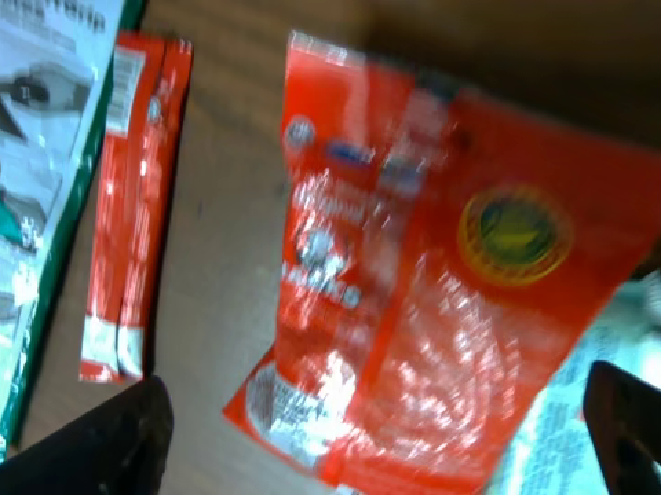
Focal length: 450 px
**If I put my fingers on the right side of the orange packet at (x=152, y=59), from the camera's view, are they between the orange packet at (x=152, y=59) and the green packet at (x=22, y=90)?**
no

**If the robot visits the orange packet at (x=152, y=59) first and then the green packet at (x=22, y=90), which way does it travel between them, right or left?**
left

